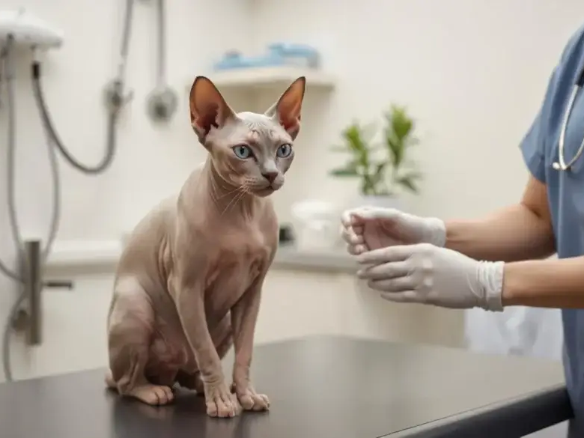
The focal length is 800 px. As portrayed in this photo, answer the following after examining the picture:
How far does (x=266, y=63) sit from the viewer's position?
251cm

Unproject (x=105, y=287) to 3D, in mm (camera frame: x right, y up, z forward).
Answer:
(-549, -203, 2352)

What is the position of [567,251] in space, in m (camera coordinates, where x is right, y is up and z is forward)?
(0.39, -0.04, 1.13)

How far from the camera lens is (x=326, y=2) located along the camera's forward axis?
2636mm

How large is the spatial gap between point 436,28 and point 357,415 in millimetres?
1625

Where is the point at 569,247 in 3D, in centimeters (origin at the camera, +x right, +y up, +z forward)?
(39, -4, 113)

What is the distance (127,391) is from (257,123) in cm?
42

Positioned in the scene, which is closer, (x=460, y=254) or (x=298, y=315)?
(x=460, y=254)

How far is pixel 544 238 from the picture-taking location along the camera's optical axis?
1.27 m

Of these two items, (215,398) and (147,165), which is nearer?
(215,398)

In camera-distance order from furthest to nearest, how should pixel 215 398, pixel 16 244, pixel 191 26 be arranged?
pixel 191 26, pixel 16 244, pixel 215 398

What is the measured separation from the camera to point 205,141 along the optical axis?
94 centimetres

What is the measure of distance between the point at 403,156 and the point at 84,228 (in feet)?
3.16

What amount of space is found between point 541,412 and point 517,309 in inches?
34.1

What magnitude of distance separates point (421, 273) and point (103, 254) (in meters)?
1.44

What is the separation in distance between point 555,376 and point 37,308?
1.38 meters

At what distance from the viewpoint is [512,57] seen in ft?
7.23

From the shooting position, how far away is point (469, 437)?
1.00 m

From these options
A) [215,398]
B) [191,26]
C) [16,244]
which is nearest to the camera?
[215,398]

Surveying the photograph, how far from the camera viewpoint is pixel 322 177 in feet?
8.63

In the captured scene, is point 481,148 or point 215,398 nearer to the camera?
point 215,398

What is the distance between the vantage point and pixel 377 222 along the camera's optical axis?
125 cm

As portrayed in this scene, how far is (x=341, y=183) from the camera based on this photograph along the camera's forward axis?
101 inches
